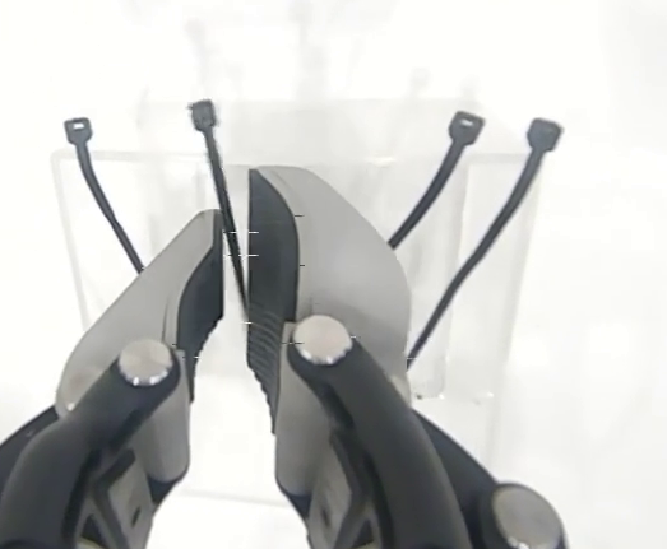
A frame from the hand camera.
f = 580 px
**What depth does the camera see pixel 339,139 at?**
14.6 centimetres

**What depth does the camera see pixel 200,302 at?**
10.8 centimetres

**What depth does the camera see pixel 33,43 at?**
13.2 centimetres

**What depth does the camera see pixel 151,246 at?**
16.2 centimetres

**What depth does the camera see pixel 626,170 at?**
14.9 centimetres

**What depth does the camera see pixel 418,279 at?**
16.6 centimetres

